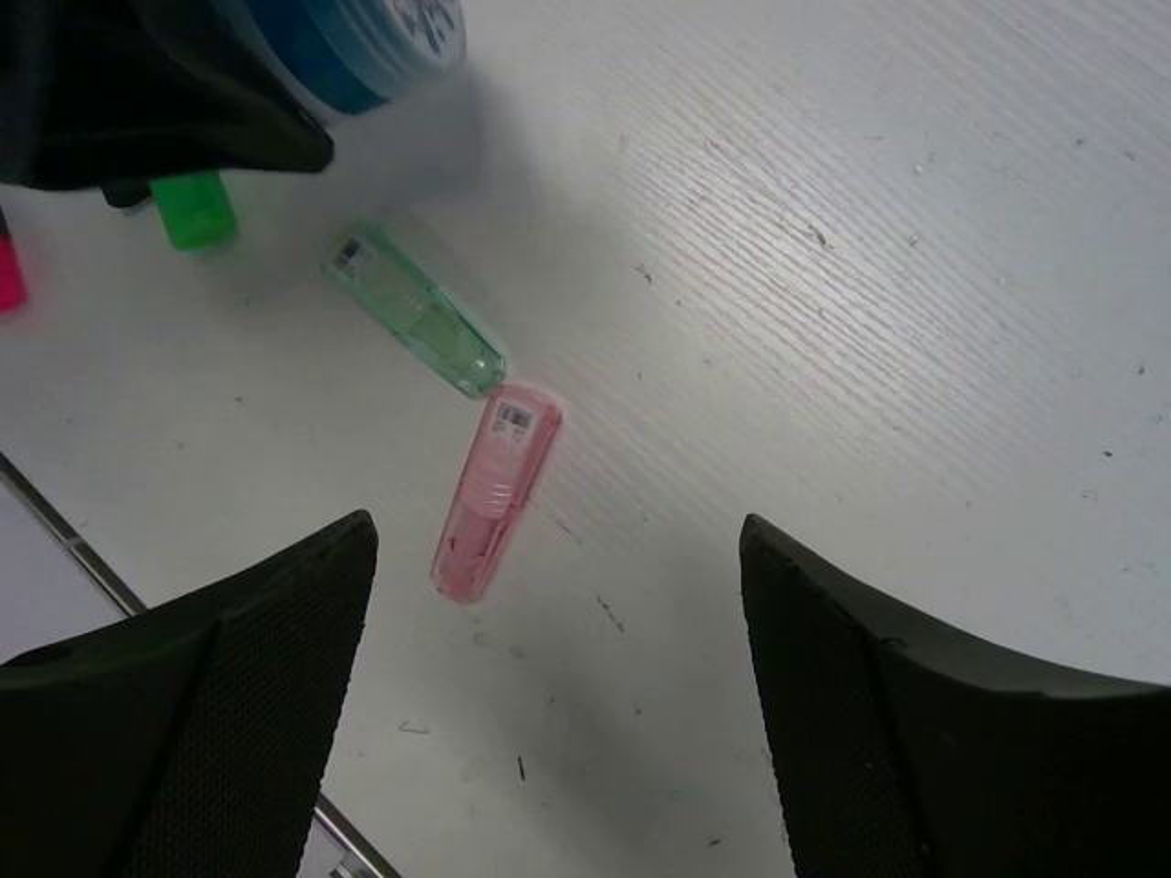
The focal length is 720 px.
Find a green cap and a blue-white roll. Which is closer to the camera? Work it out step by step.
Green cap: at (193, 202), depth ≈ 28.6 cm
Blue-white roll: at (348, 55), depth ≈ 17.9 cm
Depths: 17.9 < 28.6
Closer to the camera: blue-white roll
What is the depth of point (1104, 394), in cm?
23.0
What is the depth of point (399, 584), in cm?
28.6
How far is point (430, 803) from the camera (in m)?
0.286
